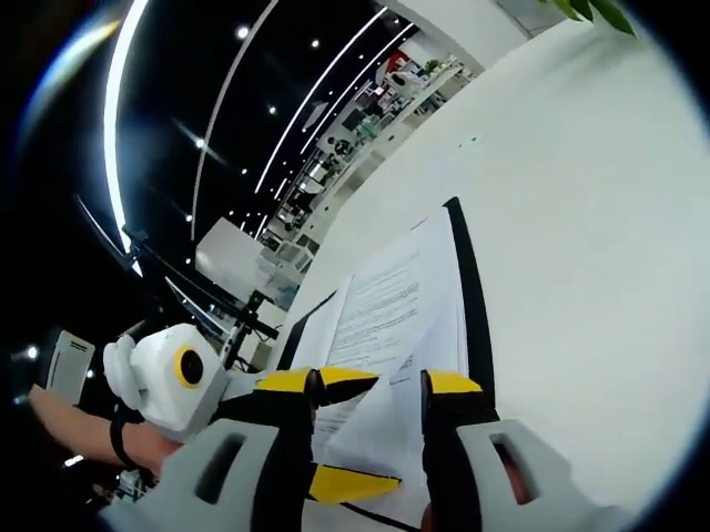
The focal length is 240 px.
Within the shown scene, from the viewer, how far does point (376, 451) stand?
12.6 centimetres

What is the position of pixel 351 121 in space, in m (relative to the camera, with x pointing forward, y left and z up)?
(4.875, 0.317, 3.650)

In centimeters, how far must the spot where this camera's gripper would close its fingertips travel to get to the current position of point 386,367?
6.2

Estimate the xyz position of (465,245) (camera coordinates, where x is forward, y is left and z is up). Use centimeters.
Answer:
(20.0, -9.3, 2.4)

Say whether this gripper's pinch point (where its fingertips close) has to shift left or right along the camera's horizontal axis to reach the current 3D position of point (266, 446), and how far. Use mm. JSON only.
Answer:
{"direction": "left", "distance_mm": 32}

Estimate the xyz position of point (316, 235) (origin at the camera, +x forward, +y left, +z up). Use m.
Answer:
(2.997, 0.618, 0.465)

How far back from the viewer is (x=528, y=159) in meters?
0.176

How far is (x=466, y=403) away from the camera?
0.228 feet

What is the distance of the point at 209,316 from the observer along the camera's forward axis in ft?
1.677

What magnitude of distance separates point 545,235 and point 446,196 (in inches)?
6.88

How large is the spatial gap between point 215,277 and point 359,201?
455.0 centimetres

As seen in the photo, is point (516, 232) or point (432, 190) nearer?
point (516, 232)

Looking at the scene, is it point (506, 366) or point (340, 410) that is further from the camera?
point (340, 410)

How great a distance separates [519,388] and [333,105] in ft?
21.540

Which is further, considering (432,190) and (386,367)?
(432,190)

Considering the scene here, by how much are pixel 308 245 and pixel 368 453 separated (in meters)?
3.321

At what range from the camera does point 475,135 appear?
1.031 ft

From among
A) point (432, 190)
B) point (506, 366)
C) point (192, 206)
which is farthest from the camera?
point (192, 206)

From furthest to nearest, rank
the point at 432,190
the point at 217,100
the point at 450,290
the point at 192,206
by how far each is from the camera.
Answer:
the point at 192,206 > the point at 217,100 > the point at 432,190 > the point at 450,290

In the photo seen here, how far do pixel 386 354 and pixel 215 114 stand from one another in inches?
127.52

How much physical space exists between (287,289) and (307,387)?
4.364 metres

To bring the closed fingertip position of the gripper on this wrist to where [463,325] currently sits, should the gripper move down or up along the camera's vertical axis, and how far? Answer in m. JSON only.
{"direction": "up", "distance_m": 0.025}

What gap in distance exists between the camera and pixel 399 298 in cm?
23.1

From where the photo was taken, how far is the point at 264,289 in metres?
4.199

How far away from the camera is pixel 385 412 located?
0.148 m

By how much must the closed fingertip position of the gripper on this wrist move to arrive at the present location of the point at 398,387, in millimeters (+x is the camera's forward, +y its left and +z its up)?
(30, -21, -23)

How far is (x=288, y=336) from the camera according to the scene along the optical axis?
0.563 meters
